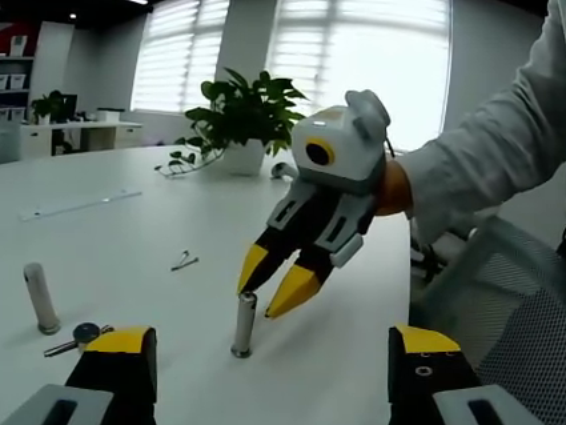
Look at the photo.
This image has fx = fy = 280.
[request] What distance is point column 49, row 128 from the camera at?
[reply] 1.92 metres
[request] For the log: distance between point column 232, row 263 and point column 49, row 128?
[reply] 2.80 metres
[request] Verify: point column 137, row 124 has smaller depth from the camera than point column 453, row 171.
[reply] no
[request] From where this photo was taken, how far away is point column 389, row 59?
[reply] 2.09 metres
[request] Looking at this photo, what's the depth of point column 470, row 47?
[reply] 1.71 metres
[request] How far from the camera would you say point column 232, row 263 is?
[reply] 0.38 metres
[request] Estimate depth: point column 465, row 8.
[reply] 1.62 metres
[request] What is the Euclidean distance between point column 470, row 47 and point column 465, row 8?
[reply] 0.42 metres
